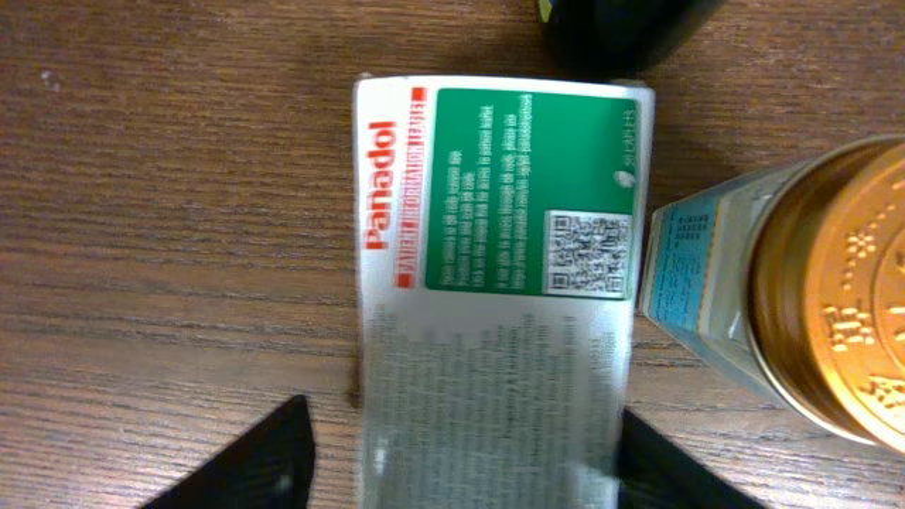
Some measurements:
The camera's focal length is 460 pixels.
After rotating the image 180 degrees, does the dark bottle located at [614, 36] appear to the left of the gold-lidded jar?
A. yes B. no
B
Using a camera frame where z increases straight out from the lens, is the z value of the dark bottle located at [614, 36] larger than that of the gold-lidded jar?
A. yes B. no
A
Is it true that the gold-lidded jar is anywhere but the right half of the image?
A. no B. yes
A
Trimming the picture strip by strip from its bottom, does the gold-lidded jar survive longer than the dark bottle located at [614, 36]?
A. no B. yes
A
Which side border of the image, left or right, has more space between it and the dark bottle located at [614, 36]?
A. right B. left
B
